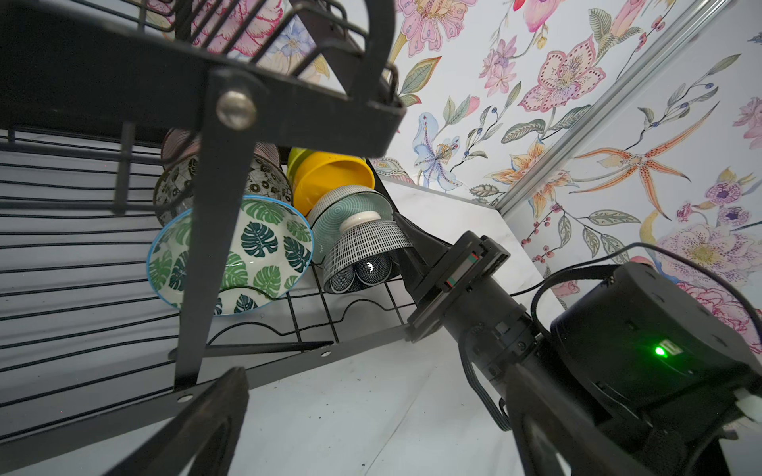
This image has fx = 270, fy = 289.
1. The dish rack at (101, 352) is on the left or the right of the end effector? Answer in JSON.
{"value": "left"}
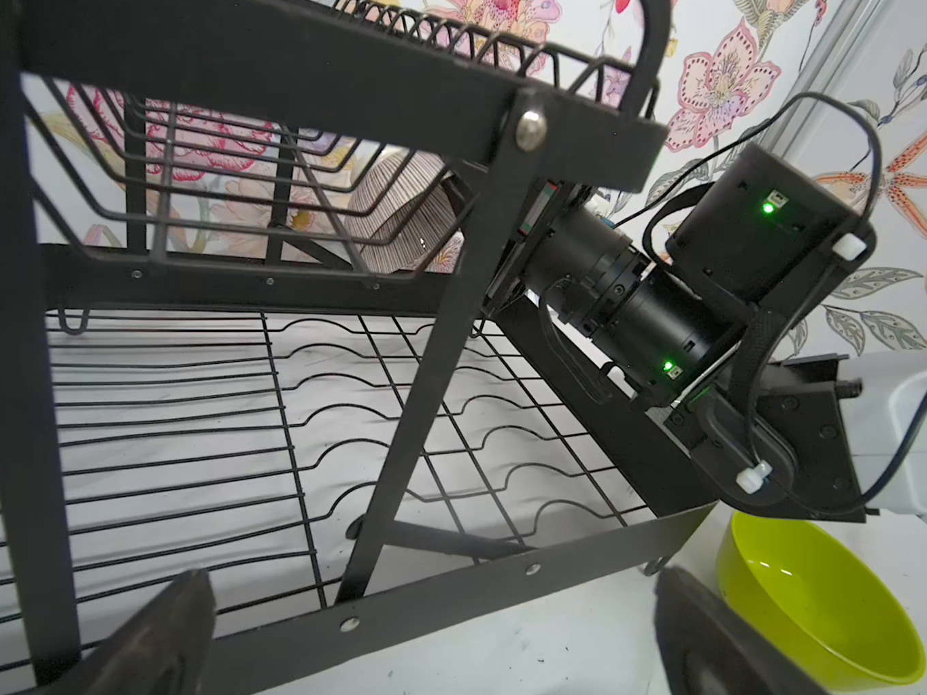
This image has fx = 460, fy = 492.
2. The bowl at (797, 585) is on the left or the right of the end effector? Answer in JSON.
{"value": "right"}
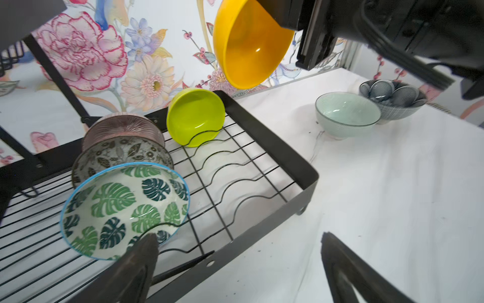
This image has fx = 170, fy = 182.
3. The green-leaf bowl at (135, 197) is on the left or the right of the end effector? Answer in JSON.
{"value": "left"}
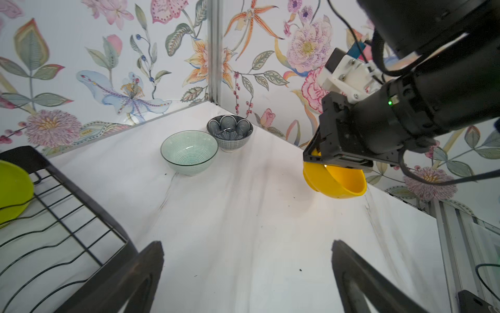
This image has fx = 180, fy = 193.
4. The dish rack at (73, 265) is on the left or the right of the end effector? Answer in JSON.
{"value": "left"}
